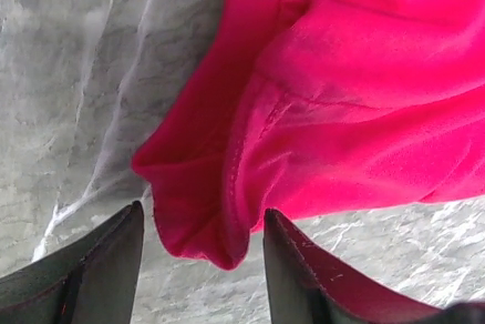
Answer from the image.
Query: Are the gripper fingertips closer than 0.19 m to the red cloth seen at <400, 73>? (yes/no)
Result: Yes
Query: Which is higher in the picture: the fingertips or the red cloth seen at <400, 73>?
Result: The red cloth seen at <400, 73>
